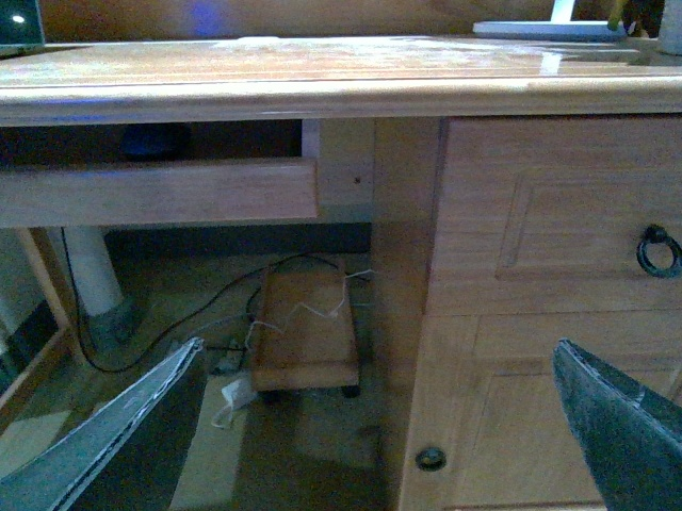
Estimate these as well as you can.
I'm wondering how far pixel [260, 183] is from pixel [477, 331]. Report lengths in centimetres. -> 26.9 cm
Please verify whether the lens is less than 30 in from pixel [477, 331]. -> Yep
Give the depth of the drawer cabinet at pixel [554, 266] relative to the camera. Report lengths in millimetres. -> 401 mm
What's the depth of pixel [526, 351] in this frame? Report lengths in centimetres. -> 46.3 cm
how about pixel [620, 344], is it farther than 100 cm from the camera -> Nope
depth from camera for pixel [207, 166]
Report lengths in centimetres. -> 34.2 cm
